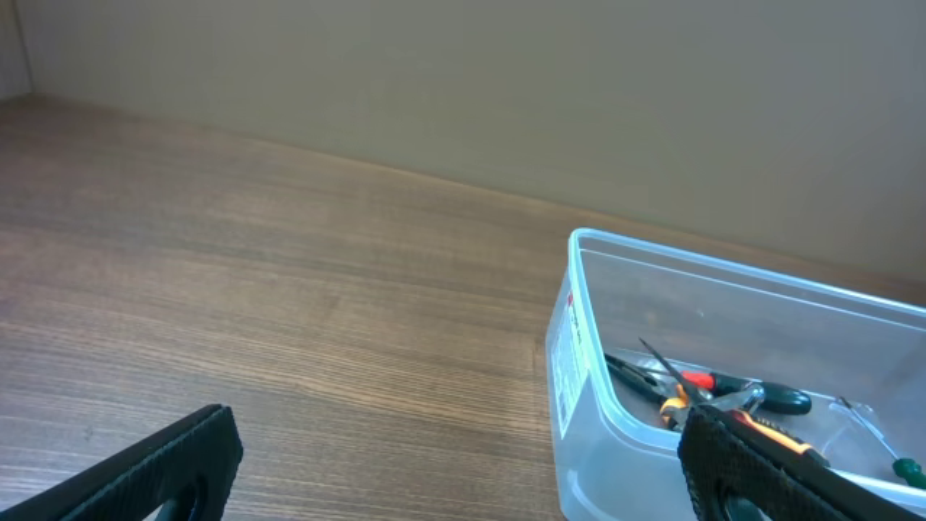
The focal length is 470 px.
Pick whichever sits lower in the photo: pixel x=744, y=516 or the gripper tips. Pixel x=744, y=516
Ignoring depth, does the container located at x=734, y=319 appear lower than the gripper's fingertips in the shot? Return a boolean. False
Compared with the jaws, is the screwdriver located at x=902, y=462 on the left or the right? Right
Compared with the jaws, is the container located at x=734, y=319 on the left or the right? Right
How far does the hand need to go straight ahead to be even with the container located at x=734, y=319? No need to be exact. 23 centimetres
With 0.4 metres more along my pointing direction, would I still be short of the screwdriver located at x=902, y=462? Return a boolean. False
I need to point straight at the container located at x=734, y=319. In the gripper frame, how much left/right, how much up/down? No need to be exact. Right by 21 centimetres, down by 13 centimetres
